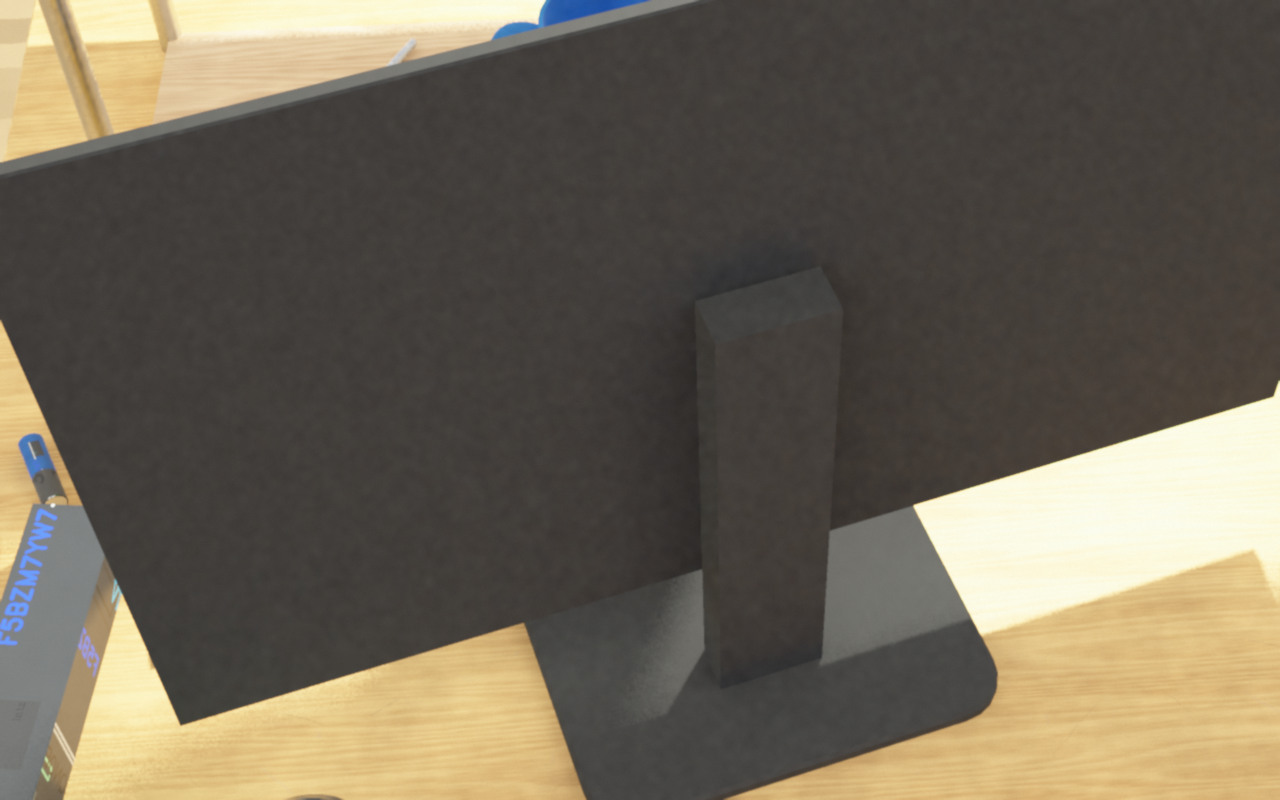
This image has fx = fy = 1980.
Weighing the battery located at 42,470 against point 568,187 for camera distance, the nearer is point 568,187.
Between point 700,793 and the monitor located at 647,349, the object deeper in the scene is point 700,793.
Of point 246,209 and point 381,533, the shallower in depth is point 246,209.
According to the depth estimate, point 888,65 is 745 mm from the camera.
